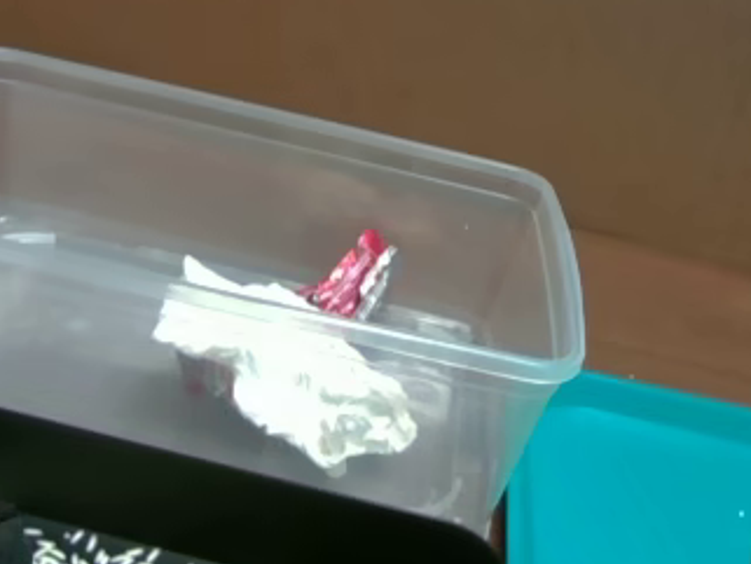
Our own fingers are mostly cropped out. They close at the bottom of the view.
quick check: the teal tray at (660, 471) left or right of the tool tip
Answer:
right
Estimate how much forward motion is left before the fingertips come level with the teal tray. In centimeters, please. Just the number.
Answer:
22.7
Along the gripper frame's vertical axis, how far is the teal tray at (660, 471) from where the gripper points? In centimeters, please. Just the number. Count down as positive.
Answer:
18.1
